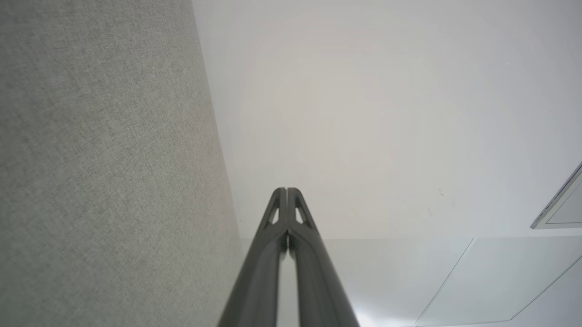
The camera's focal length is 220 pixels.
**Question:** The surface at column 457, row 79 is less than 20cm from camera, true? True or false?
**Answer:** False.

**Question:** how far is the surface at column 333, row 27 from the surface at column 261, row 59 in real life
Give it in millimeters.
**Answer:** Roughly 172mm in a straight line.

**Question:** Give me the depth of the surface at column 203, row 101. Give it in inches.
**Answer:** 13.7in or so.

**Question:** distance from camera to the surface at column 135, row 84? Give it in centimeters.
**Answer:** It's roughly 18.9cm from the lens.

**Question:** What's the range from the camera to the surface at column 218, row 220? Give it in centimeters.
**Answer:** 39.0cm from the camera.

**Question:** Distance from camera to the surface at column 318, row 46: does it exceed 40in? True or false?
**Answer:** False.

